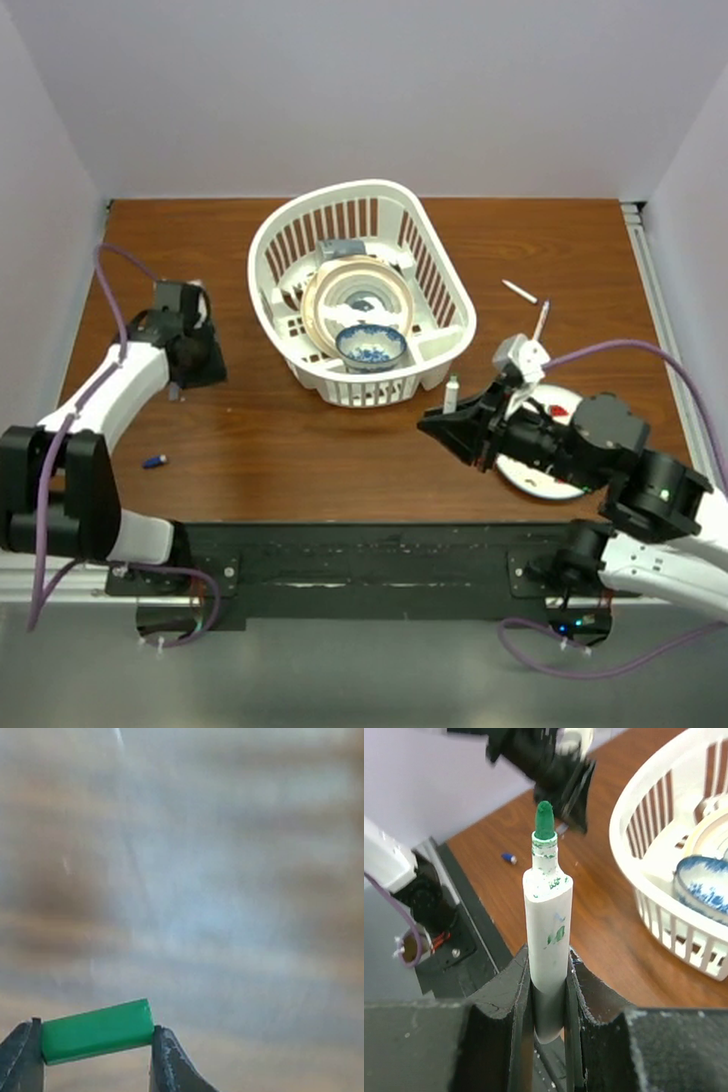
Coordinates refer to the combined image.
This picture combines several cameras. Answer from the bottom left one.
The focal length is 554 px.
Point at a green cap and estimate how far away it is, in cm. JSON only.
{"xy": [96, 1030], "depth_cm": 13.9}
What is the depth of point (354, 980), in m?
0.219
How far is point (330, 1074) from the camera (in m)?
0.234
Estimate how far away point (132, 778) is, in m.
0.179
